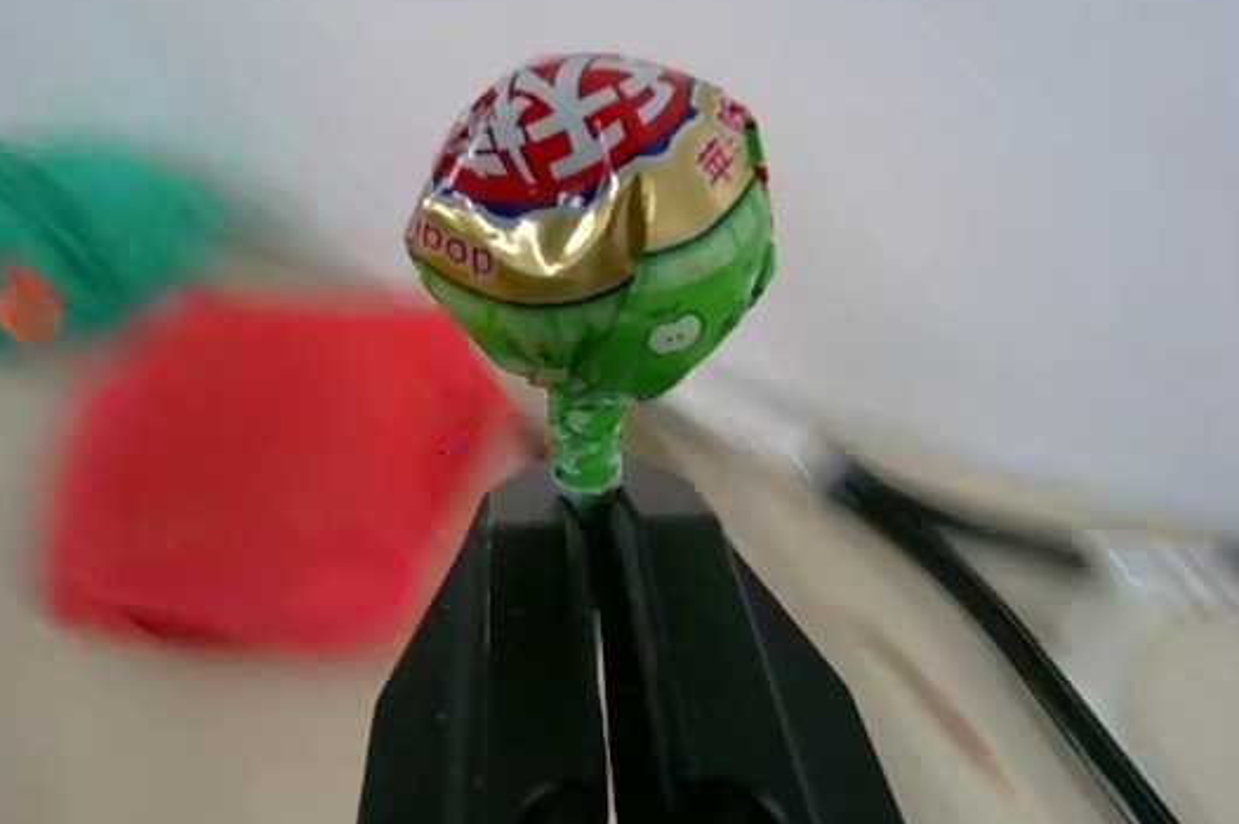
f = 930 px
What's the green lollipop's width (inches)? Tell me briefly.
Answer: 1.2 inches
Need depth of the green lollipop from the camera. [inches] Tell me briefly.
Answer: Estimated at 2.9 inches.
